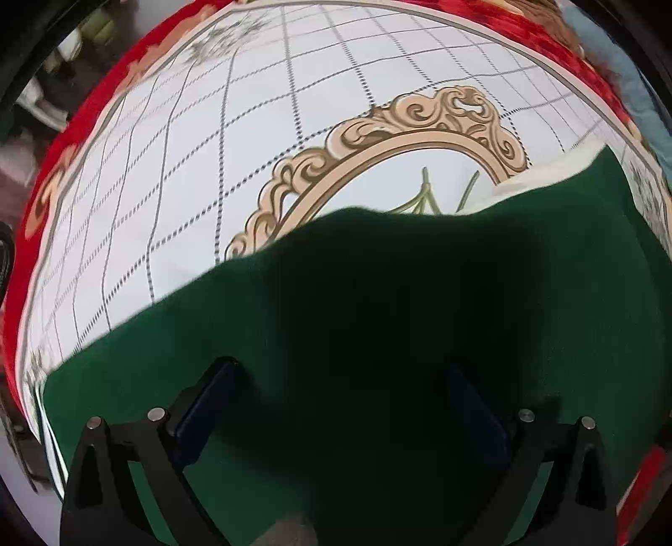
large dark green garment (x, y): <378, 319>
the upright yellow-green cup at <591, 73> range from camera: no upright yellow-green cup in this image
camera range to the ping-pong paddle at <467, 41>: not in this picture
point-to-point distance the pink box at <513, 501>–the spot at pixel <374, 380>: no pink box visible
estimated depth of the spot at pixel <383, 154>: 0.123 m
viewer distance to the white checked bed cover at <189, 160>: 0.125 m
